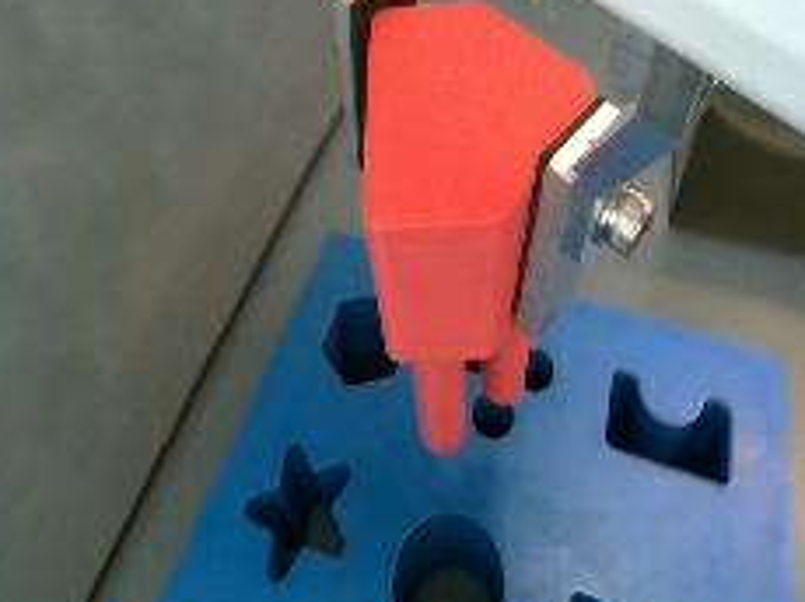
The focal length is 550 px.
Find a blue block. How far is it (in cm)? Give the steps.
Location: (628, 533)
Edge pixels: (208, 502), (789, 502)
Apparent size = 789 - 208 = 581 px
Actual size ~ 23.6 cm
Distance from the camera = focal length * actual size / apparent size = 550 * 23.6 / 581 = 22.3 cm
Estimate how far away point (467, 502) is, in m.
0.224
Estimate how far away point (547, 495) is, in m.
0.223
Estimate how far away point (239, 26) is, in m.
0.369
